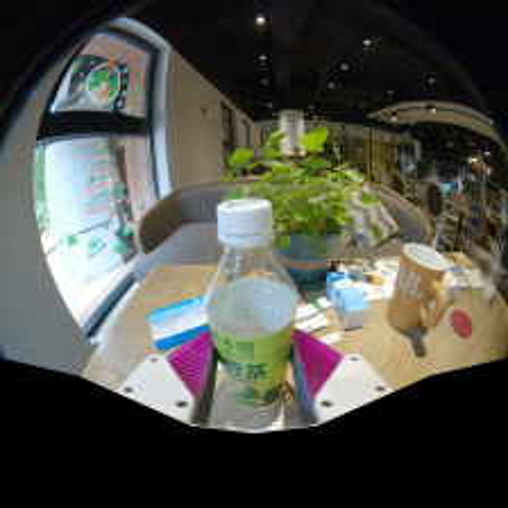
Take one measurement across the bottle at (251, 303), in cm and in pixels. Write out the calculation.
Real size ~ 4.8 cm
Edges: (205, 303), (295, 303)
Size in the image = 295 - 205 = 90 px
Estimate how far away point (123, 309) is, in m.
0.332
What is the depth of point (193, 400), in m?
0.064
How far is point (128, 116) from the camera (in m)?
0.880
